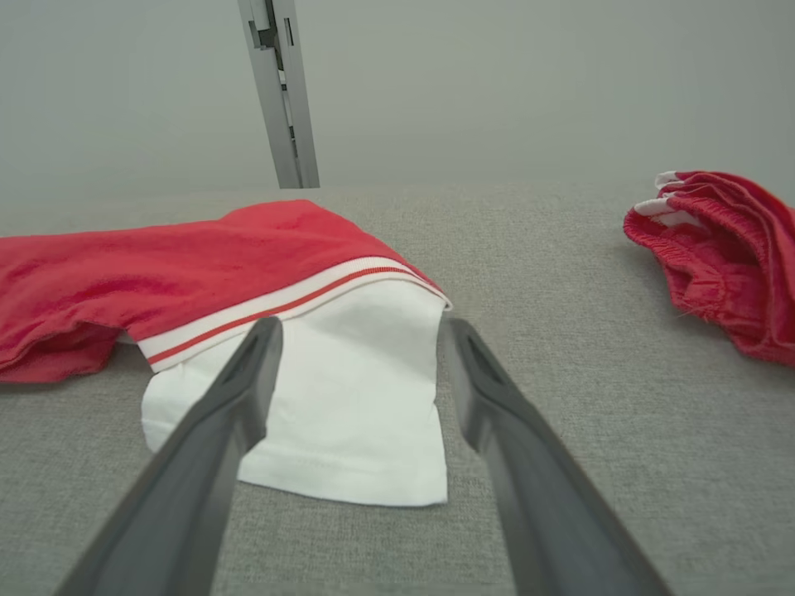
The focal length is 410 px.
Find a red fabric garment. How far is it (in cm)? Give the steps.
Location: (769, 266)
Opposite edges: (734, 342), (791, 208)
Size in pixels = sqrt((791 - 734)^2 + (342 - 208)^2) = 146 px
Actual size ≈ 6.8 cm
Depth = focal length * actual size / size in pixels = 410 * 6.8 / 146 = 19.1 cm
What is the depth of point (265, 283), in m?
0.21
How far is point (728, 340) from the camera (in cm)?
20.4
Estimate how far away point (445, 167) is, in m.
0.67
